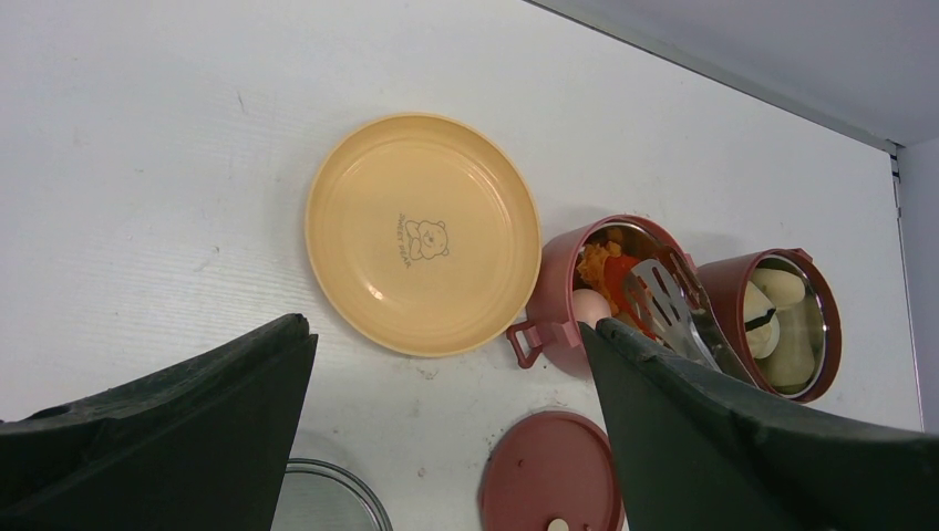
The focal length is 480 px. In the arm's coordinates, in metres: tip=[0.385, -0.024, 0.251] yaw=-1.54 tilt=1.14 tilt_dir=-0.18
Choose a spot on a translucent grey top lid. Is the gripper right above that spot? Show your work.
Translucent grey top lid: at (327, 502)
Where the gripper would land: (330, 351)
Gap right in the image: about 0.004 m
Gap up in the image: about -0.107 m
Image right, in the arm's axes = (cos(yaw), sin(yaw)) = (cos(-1.54), sin(-1.54)) = (0.031, -1.000)
Image up, in the arm's axes = (-sin(yaw), cos(yaw)) = (1.000, 0.031)
Move = gap right * image right + gap up * image up = 0.004 * (0.031, -1.000) + (-0.107) * (1.000, 0.031) = (-0.107, -0.007) m
Target = tip + move = (0.385, -0.024) + (-0.107, -0.007) = (0.278, -0.031) m
Length of the move = sqrt((-0.107)^2 + (-0.007)^2) = 0.107 m
Lined up (within 0.02 m)? 0.107 >= 0.02, so no
